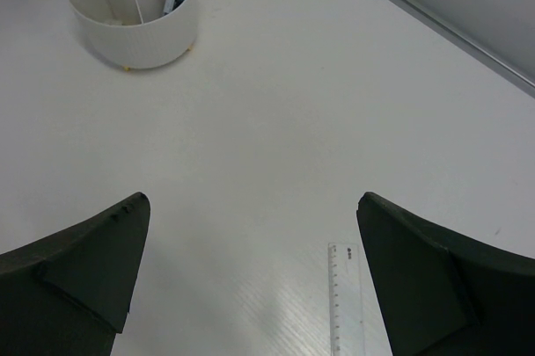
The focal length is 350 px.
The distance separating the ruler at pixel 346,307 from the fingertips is 10 inches.
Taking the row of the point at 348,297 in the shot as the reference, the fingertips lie above it.
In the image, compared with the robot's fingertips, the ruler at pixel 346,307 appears lower.
